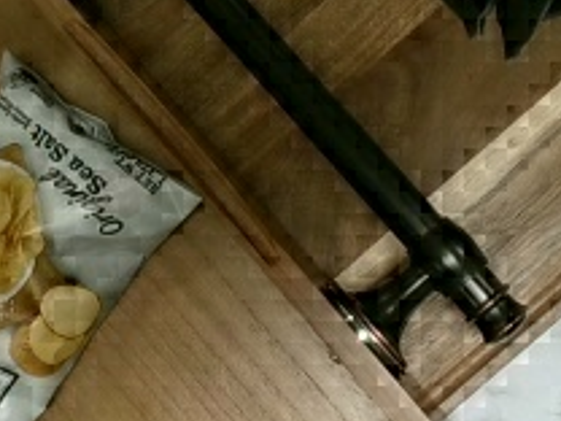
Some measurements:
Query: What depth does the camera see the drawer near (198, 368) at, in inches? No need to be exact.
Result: 17 inches
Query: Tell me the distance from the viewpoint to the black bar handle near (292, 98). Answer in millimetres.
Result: 380 millimetres
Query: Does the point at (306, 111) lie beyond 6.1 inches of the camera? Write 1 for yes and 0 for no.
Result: 1
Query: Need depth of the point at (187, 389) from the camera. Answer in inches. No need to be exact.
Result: 17 inches
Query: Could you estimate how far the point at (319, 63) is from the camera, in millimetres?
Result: 450 millimetres
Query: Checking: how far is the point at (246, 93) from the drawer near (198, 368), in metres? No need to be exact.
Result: 0.15 metres
